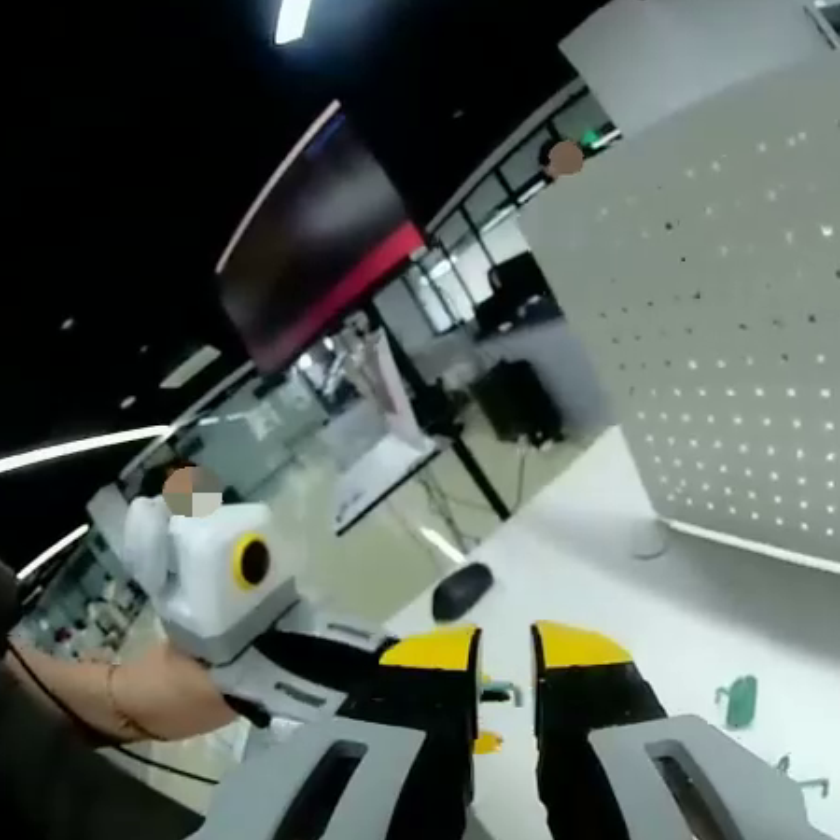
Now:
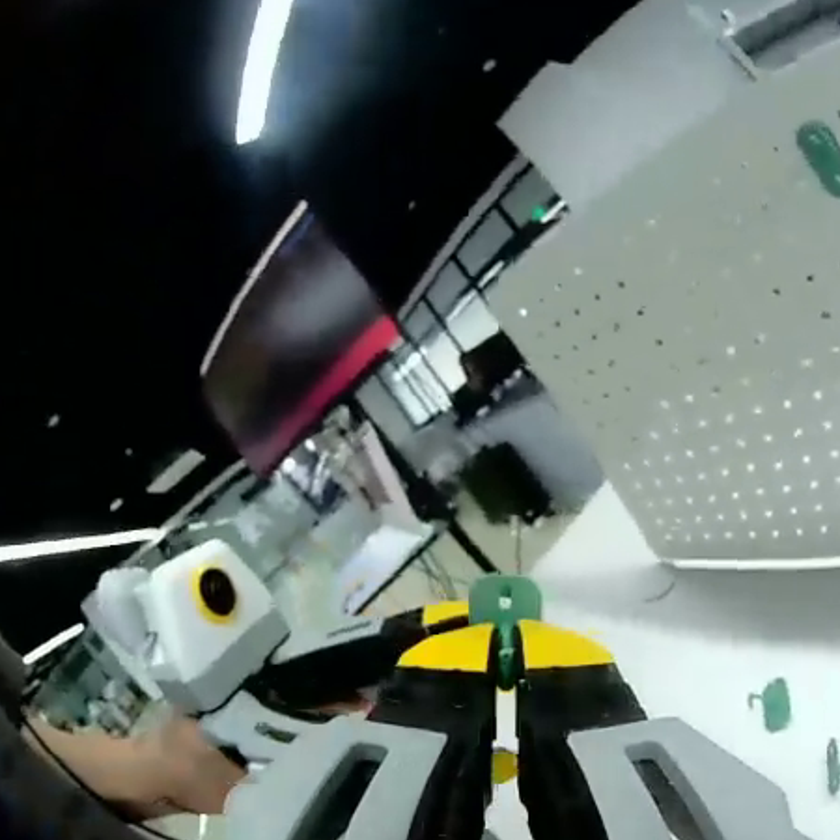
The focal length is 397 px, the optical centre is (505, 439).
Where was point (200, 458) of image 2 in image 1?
[216, 353]
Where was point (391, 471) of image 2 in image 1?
[399, 381]
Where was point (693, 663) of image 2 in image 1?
[671, 636]
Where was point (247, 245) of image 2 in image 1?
[280, 144]
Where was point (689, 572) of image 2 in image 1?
[685, 536]
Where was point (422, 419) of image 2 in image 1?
[444, 326]
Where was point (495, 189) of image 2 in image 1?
[547, 108]
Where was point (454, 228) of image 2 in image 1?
[500, 141]
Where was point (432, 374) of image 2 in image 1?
[459, 282]
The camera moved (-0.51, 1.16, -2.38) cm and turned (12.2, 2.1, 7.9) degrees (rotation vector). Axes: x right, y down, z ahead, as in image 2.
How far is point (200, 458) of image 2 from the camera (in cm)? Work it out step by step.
Match in image 1: (216, 353)
Lens distortion: too large to triangulate
Estimated depth ≈ 423.4 cm
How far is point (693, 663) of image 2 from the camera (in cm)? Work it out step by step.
Match in image 1: (671, 636)
Lens distortion: too large to triangulate
Estimated depth ≈ 29.3 cm
